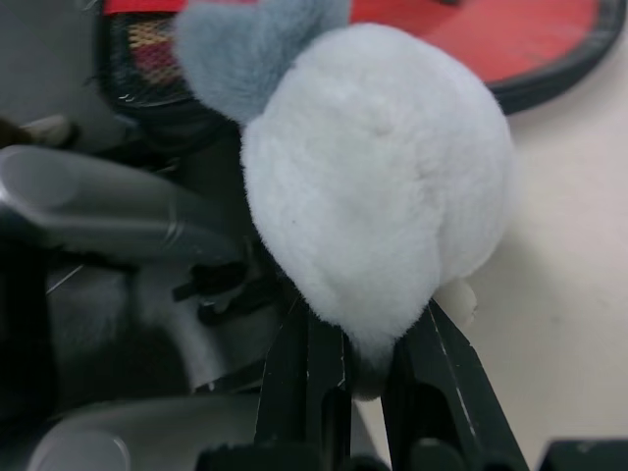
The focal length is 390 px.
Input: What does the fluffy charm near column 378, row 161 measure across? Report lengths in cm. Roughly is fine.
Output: 5 centimetres
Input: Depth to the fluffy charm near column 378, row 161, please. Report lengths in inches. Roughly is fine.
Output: 2 inches
